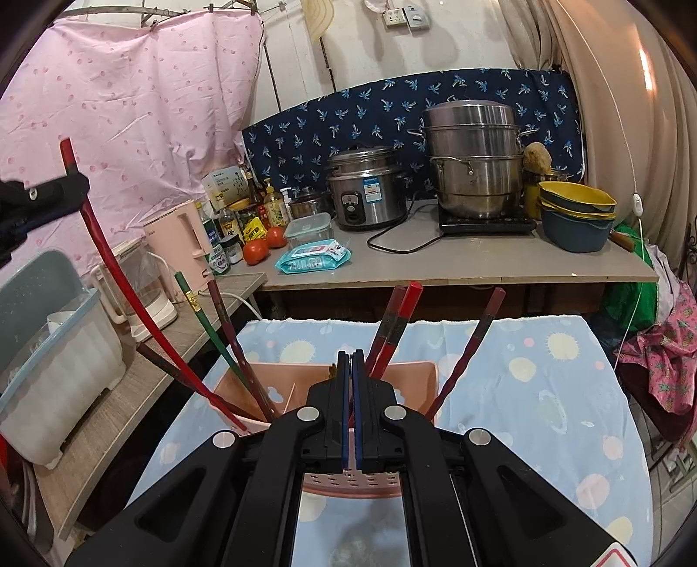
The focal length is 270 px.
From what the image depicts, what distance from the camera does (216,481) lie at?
0.156 feet

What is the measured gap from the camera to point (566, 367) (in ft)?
0.959

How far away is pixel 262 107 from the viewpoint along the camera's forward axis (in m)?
1.039

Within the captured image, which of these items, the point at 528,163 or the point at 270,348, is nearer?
the point at 270,348

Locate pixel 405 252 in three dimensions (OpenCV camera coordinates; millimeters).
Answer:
(137, -100, 658)

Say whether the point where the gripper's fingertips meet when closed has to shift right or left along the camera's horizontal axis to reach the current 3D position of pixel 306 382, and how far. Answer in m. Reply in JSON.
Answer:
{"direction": "left", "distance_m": 0.040}

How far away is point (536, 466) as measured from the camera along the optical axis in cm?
19.8

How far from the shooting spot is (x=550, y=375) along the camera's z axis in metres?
0.292

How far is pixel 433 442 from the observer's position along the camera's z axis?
0.204 ft

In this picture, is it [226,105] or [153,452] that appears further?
[226,105]

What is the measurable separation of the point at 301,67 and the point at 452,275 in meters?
1.135

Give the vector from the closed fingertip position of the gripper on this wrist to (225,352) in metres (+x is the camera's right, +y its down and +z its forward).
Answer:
(-0.117, 0.018, 0.098)

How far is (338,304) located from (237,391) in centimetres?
54.3

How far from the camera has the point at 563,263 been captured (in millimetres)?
474

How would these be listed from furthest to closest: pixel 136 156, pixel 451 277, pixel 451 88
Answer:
pixel 451 88, pixel 136 156, pixel 451 277

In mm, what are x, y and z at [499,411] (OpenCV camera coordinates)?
(186, 147, 277)

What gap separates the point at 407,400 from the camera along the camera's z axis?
0.740 ft

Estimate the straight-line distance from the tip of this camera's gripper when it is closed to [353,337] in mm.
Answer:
326

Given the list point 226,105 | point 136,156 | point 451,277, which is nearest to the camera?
point 451,277

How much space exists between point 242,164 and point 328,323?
3.409 feet

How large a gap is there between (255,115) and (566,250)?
1.385 m

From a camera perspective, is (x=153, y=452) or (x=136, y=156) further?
(x=136, y=156)

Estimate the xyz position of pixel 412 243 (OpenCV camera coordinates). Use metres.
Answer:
(0.168, -0.134, 0.706)

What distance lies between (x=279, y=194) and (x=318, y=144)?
272 millimetres

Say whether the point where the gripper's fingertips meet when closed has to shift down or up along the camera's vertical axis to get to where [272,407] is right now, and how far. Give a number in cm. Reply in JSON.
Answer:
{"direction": "down", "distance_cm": 7.8}

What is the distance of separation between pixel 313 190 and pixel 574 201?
936 mm

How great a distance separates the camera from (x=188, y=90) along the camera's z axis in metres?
0.685
